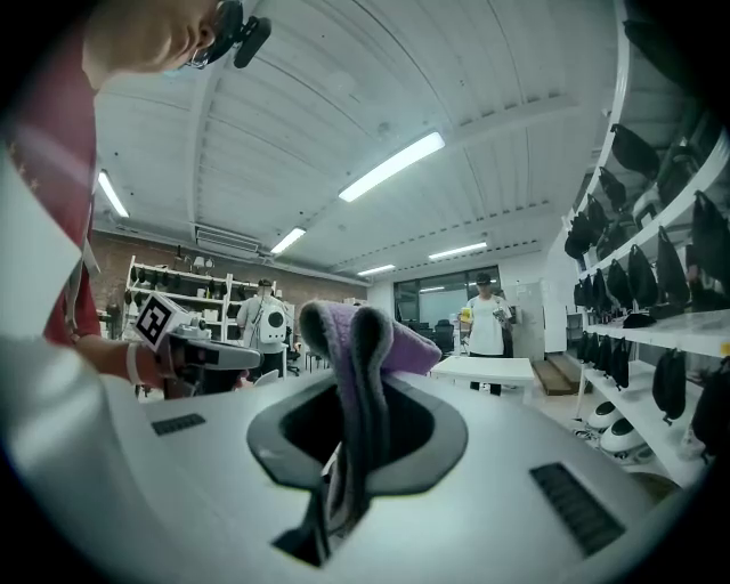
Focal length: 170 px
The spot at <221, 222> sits 2.7 m from the camera.
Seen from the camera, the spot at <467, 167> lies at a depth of 1.6 m.
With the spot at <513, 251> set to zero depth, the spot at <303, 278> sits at 1.5 m.
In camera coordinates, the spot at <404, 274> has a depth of 5.7 m.
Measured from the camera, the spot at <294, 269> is 4.6 m away.
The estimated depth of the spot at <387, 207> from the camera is 2.6 m.
